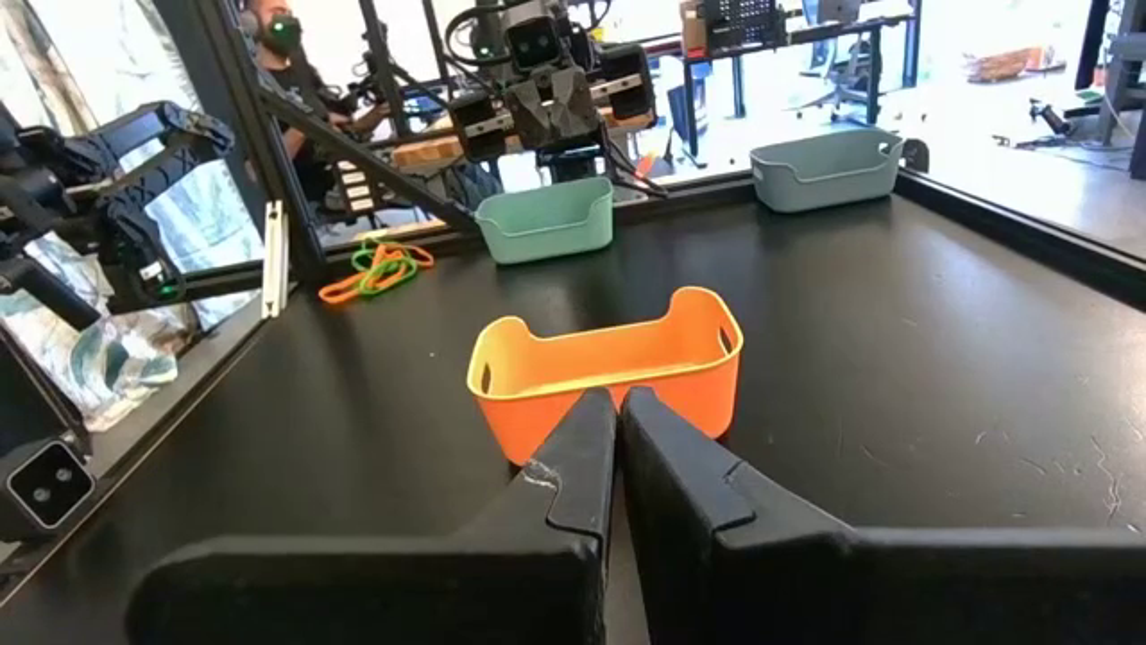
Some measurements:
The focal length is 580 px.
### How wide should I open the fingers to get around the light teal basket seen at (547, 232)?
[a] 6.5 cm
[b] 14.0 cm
b

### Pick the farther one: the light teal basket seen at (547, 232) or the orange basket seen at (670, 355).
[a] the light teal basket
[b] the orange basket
a

